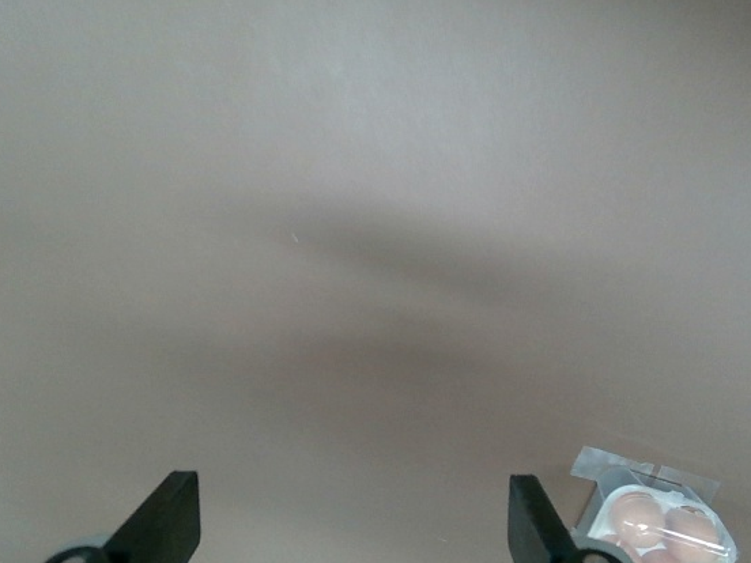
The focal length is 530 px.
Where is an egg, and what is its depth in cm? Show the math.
Position in the image: (637, 521)
Edges: (613, 528), (662, 512)
Apparent size = sqrt((662 - 613)^2 + (528 - 512)^2) = 52 px
True size ≈ 4.2 cm
Distance from the camera = focal length * true size / apparent size = 530 * 4.2 / 52 = 42.8 cm
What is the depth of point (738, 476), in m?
0.47
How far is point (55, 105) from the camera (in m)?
0.41
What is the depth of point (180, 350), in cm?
45.7
